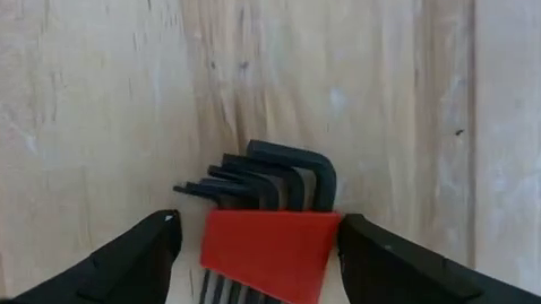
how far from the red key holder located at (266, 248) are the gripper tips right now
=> 1.4 cm
